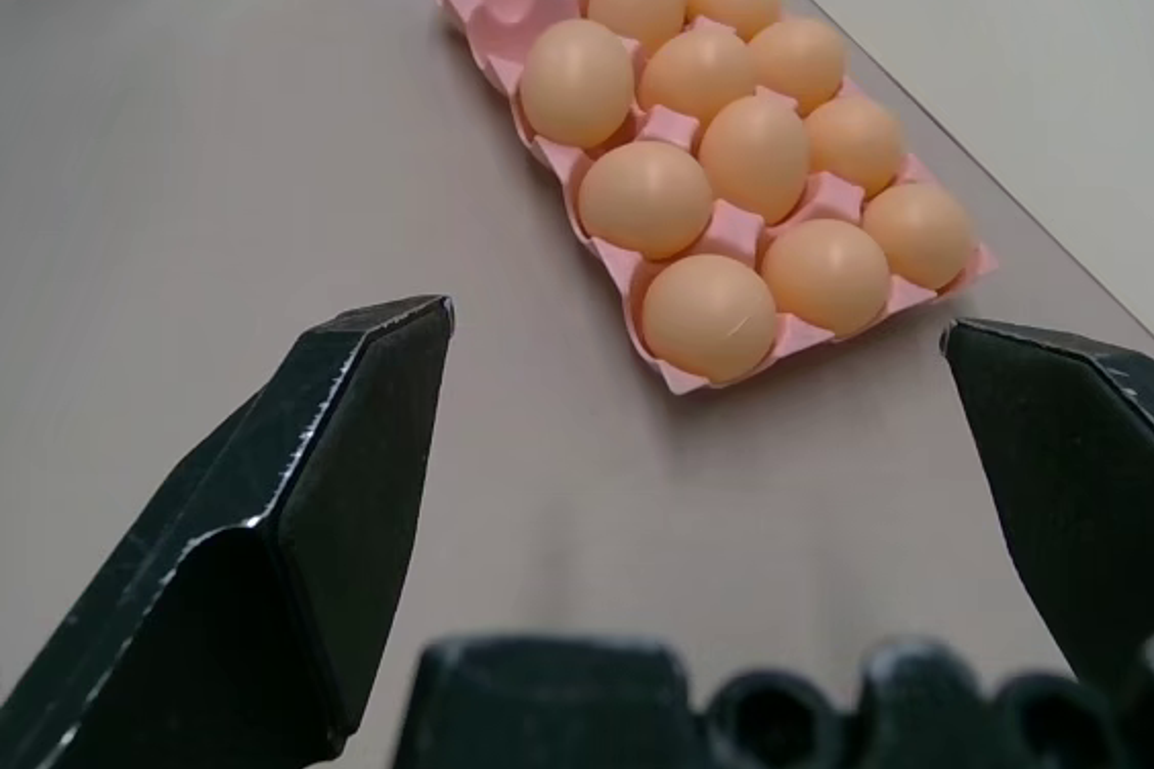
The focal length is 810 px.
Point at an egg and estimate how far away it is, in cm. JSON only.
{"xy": [706, 309], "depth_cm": 22.8}
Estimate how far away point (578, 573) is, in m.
0.21
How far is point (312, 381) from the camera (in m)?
0.07
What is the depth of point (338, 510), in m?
0.07
